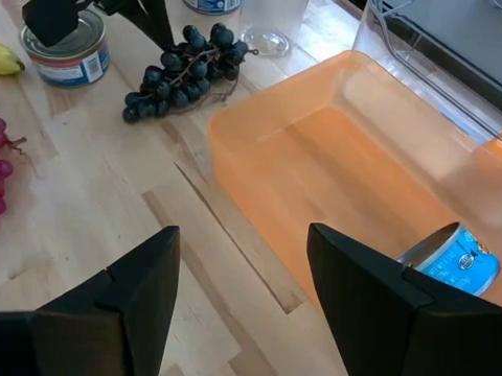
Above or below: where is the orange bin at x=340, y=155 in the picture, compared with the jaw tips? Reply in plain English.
In the picture, the orange bin at x=340, y=155 is above the jaw tips.

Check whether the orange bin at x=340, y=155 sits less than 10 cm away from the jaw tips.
no

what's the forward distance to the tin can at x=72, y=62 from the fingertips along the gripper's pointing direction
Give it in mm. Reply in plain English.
Along the tool axis, the tin can at x=72, y=62 sits beyond the tool tip by 269 mm.

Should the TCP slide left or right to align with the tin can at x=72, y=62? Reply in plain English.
To reach the tin can at x=72, y=62, the hand has to go left.

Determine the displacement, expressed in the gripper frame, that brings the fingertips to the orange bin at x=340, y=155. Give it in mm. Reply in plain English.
Measured from the fingertips in the gripper's frame, the orange bin at x=340, y=155 lies 114 mm right, 38 mm down and 242 mm forward.

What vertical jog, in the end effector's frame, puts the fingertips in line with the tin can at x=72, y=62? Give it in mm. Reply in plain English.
The up/down offset of the tin can at x=72, y=62 from the tool axis, in the gripper's frame, is 51 mm up.

